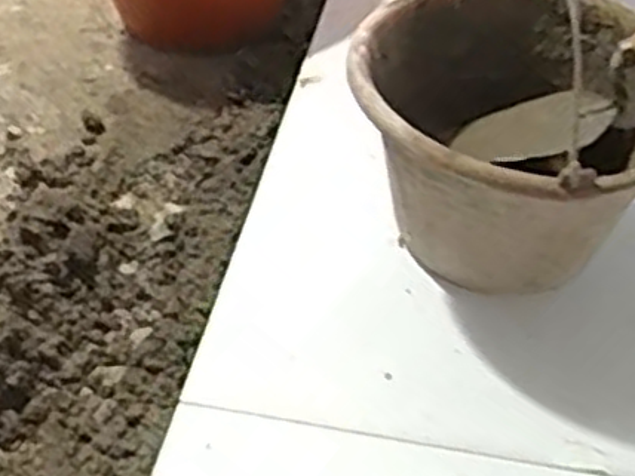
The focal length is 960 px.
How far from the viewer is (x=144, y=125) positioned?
3.121ft

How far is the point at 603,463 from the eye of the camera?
2.044 ft

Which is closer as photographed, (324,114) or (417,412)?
(417,412)

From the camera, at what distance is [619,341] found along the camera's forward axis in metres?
0.699

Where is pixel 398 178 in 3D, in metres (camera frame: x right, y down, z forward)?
(0.058, -0.043, 0.699)

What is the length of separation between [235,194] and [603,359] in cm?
34.7

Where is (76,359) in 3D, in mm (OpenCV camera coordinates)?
(-181, 91, 719)

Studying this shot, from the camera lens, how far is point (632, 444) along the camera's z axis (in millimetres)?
638

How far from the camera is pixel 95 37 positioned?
41.98 inches

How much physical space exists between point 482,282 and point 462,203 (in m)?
0.073

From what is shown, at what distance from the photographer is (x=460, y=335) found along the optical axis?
70.5 cm

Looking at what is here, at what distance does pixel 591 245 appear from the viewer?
2.107ft

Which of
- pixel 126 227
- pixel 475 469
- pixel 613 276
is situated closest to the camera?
pixel 475 469

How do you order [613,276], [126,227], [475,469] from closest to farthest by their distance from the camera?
1. [475,469]
2. [613,276]
3. [126,227]

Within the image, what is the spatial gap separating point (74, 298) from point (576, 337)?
0.381 metres

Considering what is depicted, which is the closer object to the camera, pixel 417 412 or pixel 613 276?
pixel 417 412

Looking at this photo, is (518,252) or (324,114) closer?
(518,252)

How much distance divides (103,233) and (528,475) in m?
0.404

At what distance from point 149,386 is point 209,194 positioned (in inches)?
9.09

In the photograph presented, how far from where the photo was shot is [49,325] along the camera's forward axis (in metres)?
0.728

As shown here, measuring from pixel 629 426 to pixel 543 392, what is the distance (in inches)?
2.34

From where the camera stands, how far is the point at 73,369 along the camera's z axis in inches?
28.06

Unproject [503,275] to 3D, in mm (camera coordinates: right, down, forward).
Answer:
(134, 27, 699)
